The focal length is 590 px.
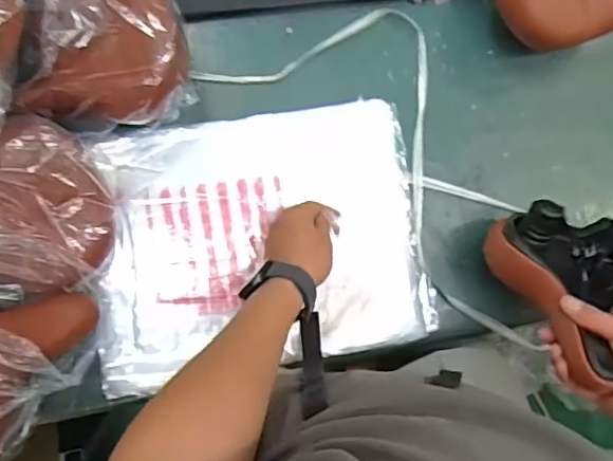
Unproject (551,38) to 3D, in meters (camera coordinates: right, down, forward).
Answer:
(0.304, -0.238, 0.738)

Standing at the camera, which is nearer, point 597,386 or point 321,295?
point 597,386

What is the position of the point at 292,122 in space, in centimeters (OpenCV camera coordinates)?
(-1.8, -13.6, 74.7)

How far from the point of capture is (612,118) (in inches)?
31.71

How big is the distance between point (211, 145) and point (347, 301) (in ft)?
0.83

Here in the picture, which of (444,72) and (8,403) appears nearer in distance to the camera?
(8,403)

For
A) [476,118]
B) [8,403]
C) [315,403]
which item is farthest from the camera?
[476,118]

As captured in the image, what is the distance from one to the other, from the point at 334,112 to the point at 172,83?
0.22 m

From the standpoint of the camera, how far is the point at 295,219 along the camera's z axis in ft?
2.08

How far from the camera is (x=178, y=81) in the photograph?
2.095 ft

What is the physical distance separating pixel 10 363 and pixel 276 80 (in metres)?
0.44

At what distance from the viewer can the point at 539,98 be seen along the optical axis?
80.7 cm

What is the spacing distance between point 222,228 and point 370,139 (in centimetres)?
22.1

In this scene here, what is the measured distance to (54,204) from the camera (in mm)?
606

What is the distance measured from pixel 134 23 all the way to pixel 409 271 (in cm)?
43.2

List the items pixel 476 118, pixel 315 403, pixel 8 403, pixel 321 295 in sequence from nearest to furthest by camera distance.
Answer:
pixel 315 403 < pixel 8 403 < pixel 321 295 < pixel 476 118

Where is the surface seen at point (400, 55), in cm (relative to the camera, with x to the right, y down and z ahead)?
(12.3, -23.1, 78.4)

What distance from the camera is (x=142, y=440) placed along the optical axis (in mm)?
389

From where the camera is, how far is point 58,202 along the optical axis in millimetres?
609

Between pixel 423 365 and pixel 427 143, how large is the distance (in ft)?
0.93

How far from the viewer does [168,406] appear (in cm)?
42.5

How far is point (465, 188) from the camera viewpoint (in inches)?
30.63

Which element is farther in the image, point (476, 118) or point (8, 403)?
point (476, 118)
